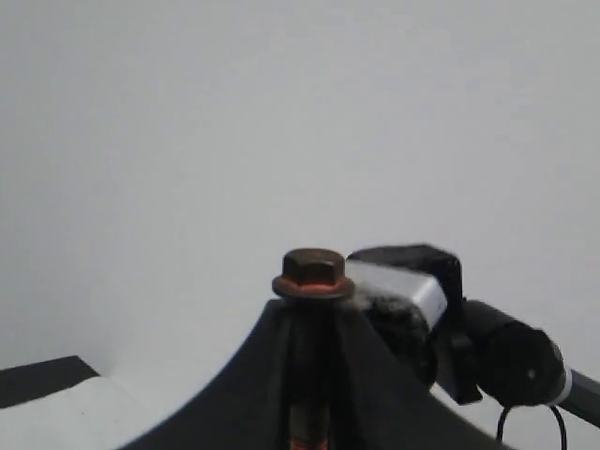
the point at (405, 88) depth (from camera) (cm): 66.8
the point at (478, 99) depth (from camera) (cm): 64.0
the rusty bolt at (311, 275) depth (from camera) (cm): 10.5
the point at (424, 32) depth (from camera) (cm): 66.6
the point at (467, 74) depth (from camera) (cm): 64.6
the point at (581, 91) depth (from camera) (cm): 60.2
